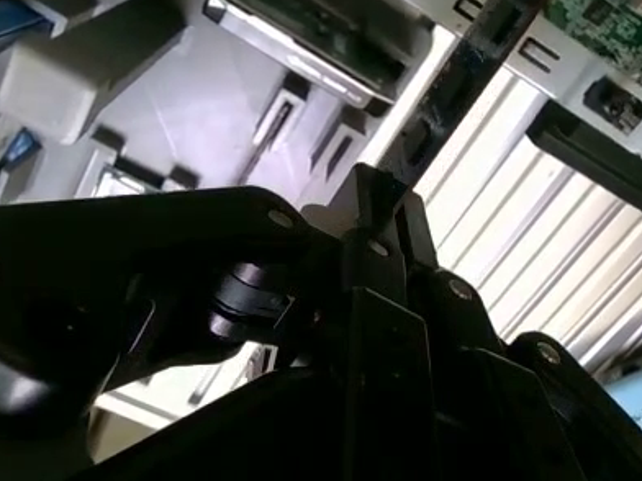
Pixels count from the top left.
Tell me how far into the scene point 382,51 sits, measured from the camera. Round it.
31 centimetres
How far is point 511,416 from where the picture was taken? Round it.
8 centimetres
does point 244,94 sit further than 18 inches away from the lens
Nope
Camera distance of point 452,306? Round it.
12 centimetres
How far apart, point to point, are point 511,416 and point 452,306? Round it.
3 centimetres
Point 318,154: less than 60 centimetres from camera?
Yep
